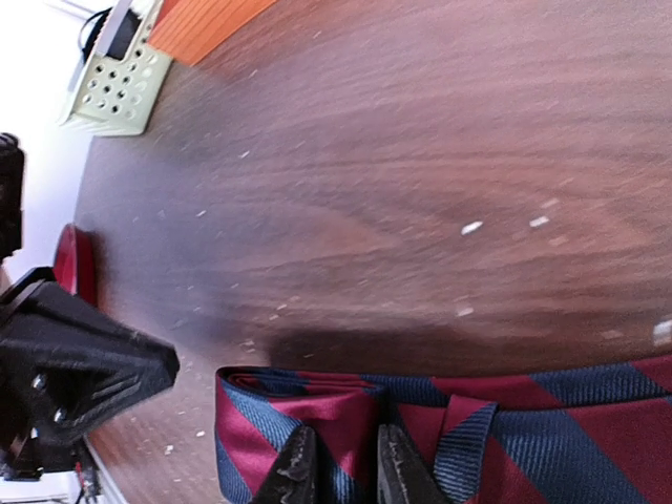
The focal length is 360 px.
**In three-dimensional space, how far apart are the spot at pixel (339, 195) and the spot at pixel (63, 339)?**
about 13.1 centimetres

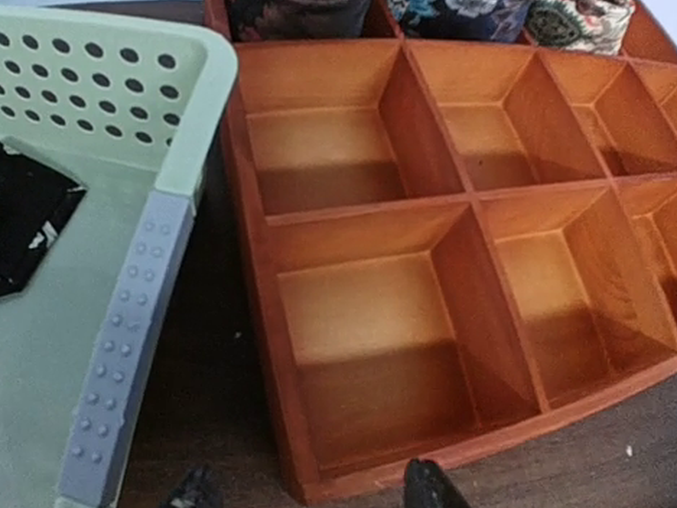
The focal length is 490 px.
**In three-dimensional space, how far apart are the spot at pixel (341, 433) and the spot at pixel (669, 381)?**
about 18.9 centimetres

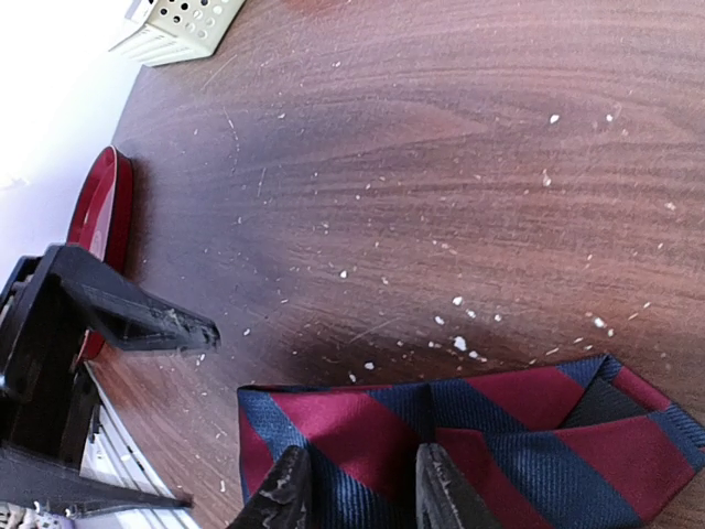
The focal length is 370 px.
**In three-dimensional space, how far apart are the spot at pixel (324, 120) and the spot at pixel (187, 255)?**
about 14.3 centimetres

